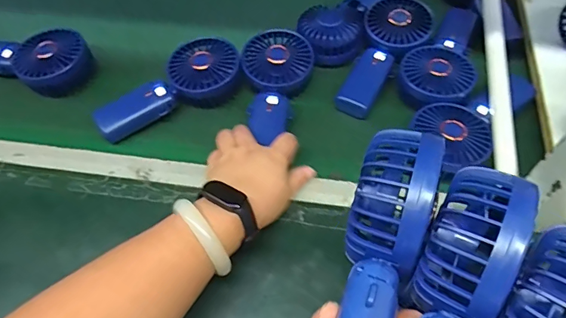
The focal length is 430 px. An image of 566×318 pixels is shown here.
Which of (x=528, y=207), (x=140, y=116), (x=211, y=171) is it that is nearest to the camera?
(x=528, y=207)

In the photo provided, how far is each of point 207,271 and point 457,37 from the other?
1.392 feet

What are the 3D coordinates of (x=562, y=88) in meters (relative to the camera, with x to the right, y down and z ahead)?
(0.320, -0.082, 0.491)

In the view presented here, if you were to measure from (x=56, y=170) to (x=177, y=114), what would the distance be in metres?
0.149

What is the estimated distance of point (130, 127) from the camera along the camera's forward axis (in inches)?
20.35

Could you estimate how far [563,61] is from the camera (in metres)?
0.516

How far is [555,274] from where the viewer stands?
0.195m

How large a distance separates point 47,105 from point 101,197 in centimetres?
19.3

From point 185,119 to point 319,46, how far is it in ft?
0.625

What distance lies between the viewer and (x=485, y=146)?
1.489ft

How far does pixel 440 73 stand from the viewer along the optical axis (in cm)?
50.4

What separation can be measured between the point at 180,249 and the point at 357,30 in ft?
1.185

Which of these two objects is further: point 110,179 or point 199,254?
point 110,179

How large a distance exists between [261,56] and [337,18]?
0.360ft

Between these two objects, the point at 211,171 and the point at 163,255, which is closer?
the point at 163,255

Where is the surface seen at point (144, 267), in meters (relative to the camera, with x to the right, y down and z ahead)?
(-0.103, 0.081, 0.324)

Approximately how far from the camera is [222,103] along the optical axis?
0.554 m

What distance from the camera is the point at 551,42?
21.11 inches

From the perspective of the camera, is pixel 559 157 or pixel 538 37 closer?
pixel 559 157

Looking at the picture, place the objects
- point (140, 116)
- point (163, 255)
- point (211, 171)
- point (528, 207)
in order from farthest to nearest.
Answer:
point (140, 116), point (211, 171), point (163, 255), point (528, 207)

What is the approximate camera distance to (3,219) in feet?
1.521

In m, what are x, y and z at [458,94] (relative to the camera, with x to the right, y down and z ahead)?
(0.200, -0.073, 0.491)

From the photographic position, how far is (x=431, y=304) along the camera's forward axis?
0.218 metres
